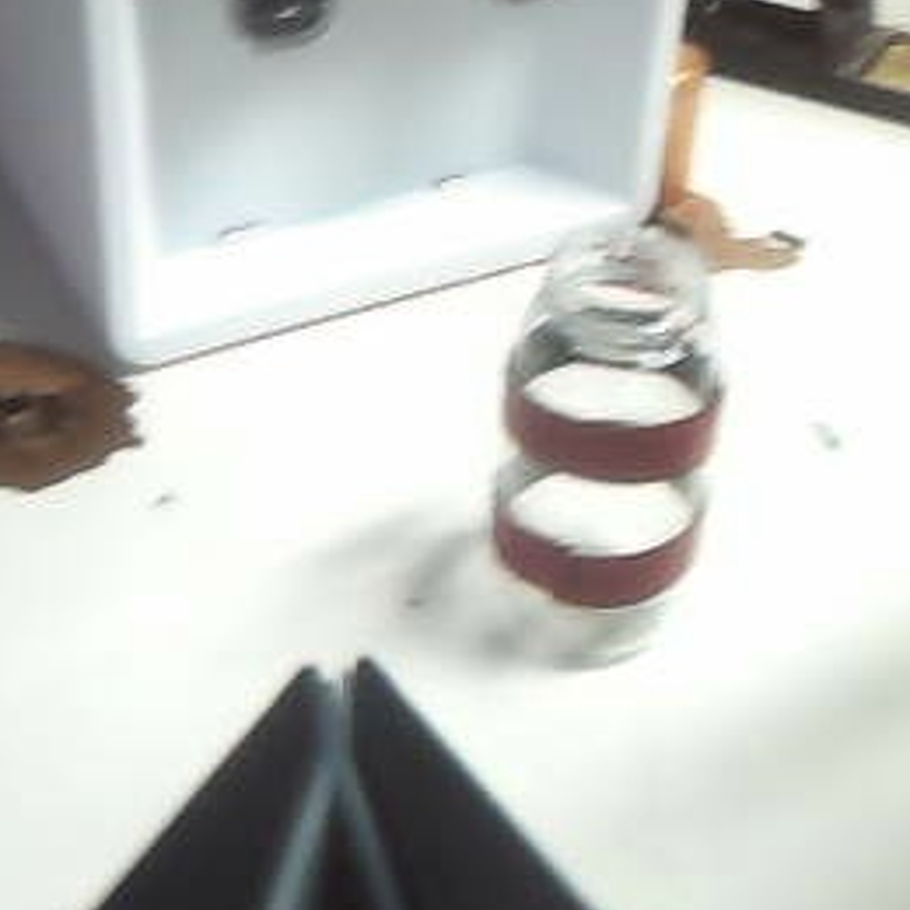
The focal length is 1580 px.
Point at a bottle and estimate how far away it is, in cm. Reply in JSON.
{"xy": [617, 369], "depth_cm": 45.3}
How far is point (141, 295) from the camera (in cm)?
63.5
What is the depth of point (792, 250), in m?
0.716
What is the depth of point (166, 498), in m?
0.583
